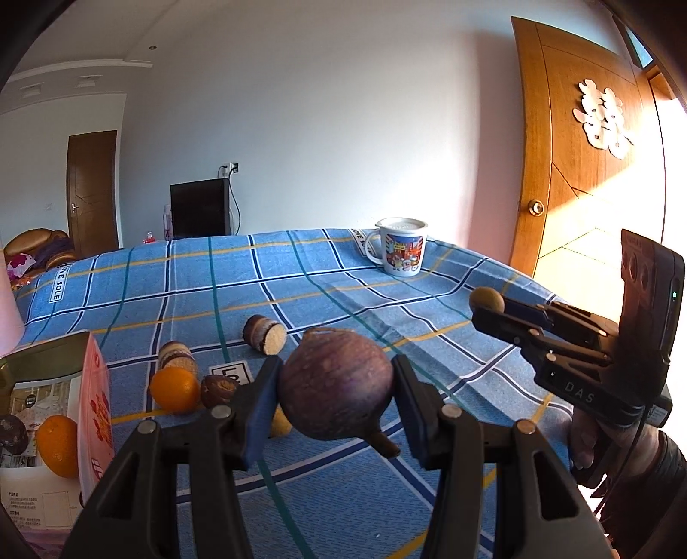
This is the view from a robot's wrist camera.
Q1. How far is point (313, 293) from where the picture was taken? Give it in cm. Roughly is fine. Just the number.
A1. 38

Q2. How far is point (167, 302) from where the picture was taken? Give it in cm. Roughly is fine. Just the number.
A2. 32

Q3. How far is point (325, 70) from where the picture was taken? Give it in cm. Roughly is fine. Just the number.
A3. 105

Q4. How far is point (465, 198) from where the picture was taken? Give it in cm. Roughly is fine. Just the number.
A4. 100

Q5. How far is point (314, 115) from where the picture was taken? Give it in cm. Roughly is fine. Just the number.
A5. 119

Q6. How far is point (343, 265) from where the picture was taken? Give it in cm. Roughly is fine. Just the number.
A6. 49

Q7. Tell me the distance between the camera and point (330, 426). Give it in cm. Roughly is fine. Just the number.
A7. 9

Q8. distance between point (325, 70) and point (167, 302)? Give it in cm. Roughly is fine. Just the number.
A8. 145

